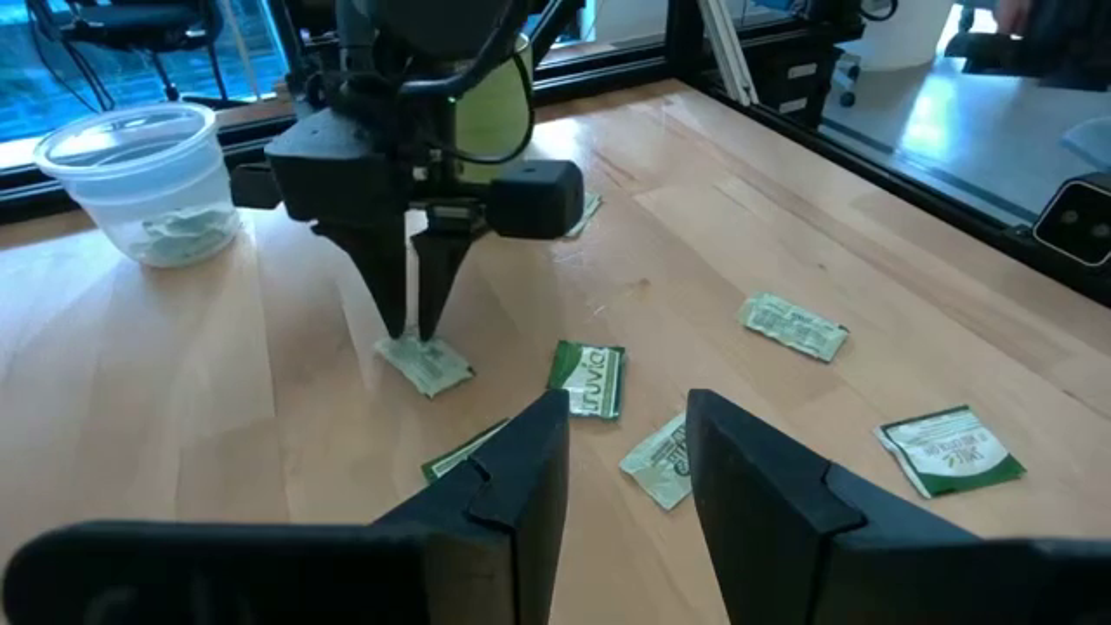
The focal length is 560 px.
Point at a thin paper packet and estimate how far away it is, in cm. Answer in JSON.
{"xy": [429, 363], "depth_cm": 32.3}
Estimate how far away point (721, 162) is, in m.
0.504
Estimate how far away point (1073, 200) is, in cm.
35.2
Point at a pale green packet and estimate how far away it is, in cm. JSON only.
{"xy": [769, 315], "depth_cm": 34.7}
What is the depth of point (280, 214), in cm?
45.6
